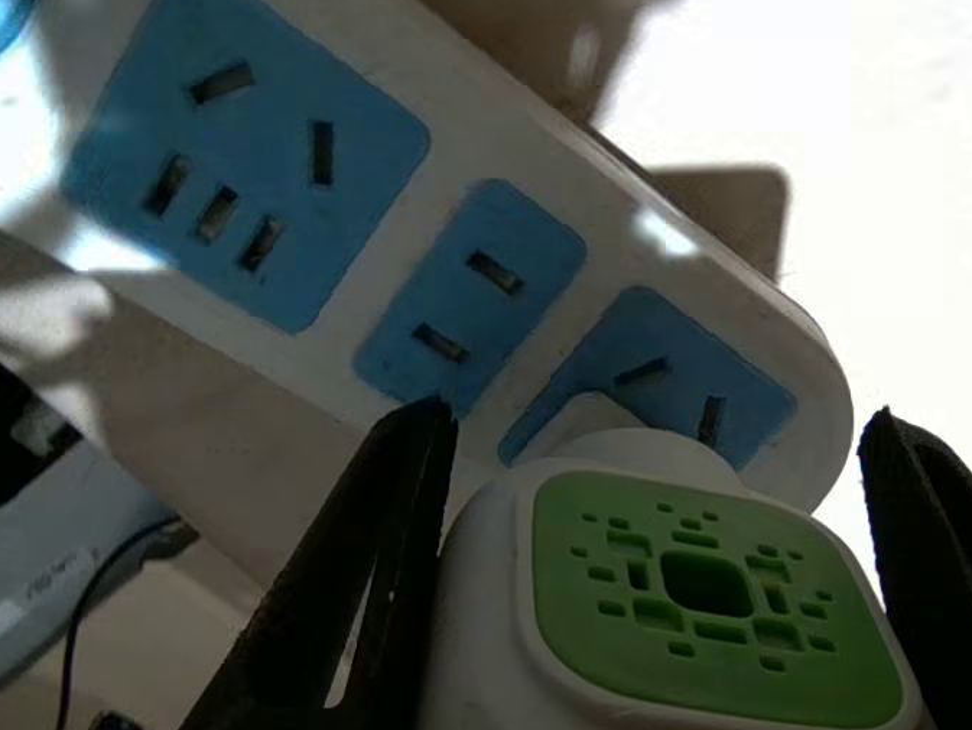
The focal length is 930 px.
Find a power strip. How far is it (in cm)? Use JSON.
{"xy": [283, 207], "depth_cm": 13.4}
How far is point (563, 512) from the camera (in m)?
0.093
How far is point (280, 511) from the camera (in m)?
0.189
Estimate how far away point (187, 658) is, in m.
1.179
